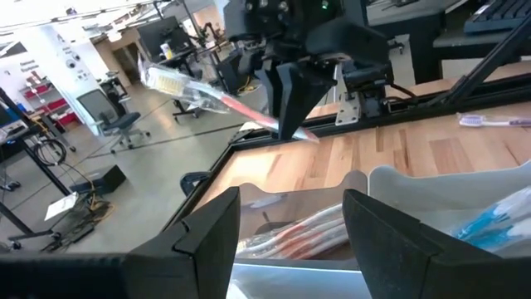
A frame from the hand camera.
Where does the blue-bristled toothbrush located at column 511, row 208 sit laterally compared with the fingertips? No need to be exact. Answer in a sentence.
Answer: The lateral offset of the blue-bristled toothbrush located at column 511, row 208 from the gripper fingertips is 23 centimeters right.
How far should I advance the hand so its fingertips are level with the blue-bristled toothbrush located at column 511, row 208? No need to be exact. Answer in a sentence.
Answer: Along the gripper's pointing direction, the blue-bristled toothbrush located at column 511, row 208 lies ahead of the fingertips by 13 centimeters.
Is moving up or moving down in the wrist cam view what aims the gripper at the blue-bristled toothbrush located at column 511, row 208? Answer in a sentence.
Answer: In the camera picture, the jaws need to travel toward the blue-bristled toothbrush located at column 511, row 208 by going down.
